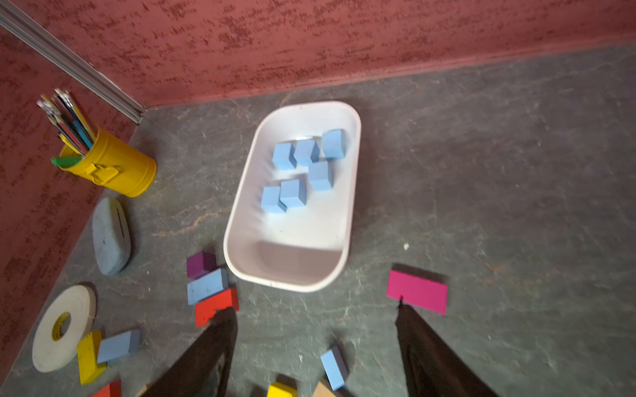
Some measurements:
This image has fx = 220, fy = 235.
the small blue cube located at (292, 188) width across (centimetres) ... 3.8
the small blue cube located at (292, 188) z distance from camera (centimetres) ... 32.9
